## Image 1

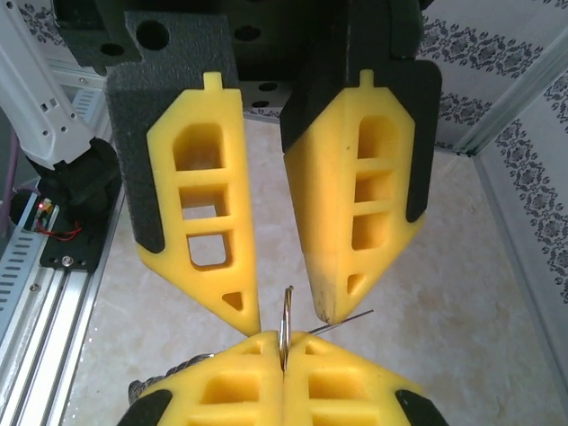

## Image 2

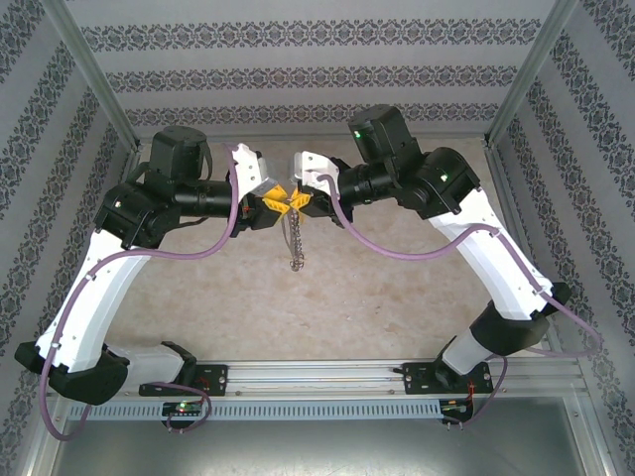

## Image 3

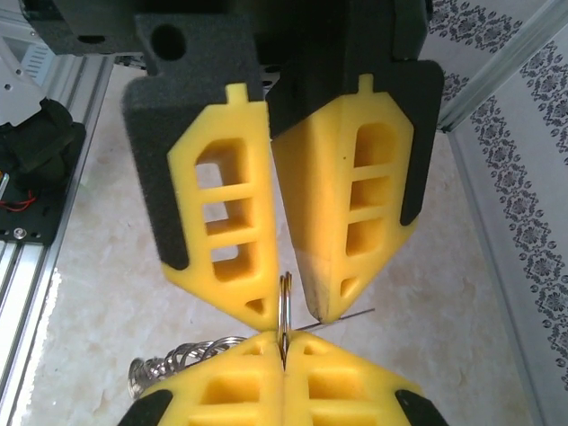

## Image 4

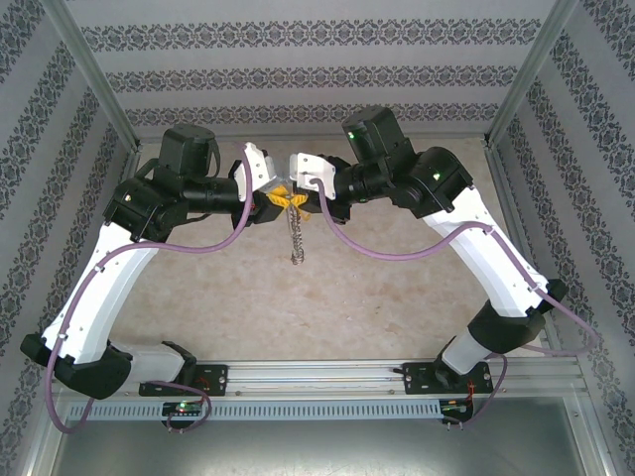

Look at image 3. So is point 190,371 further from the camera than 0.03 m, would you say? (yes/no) Yes.
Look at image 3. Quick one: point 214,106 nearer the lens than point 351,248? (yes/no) Yes.
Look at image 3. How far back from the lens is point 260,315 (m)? 0.090
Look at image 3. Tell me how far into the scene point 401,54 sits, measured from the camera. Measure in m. 0.076
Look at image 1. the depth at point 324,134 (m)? 0.095
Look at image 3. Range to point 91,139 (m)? 0.540
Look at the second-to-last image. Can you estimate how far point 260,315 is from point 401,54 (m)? 0.069
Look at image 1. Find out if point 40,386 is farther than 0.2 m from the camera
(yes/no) Yes.
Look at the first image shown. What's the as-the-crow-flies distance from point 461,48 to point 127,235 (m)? 0.672
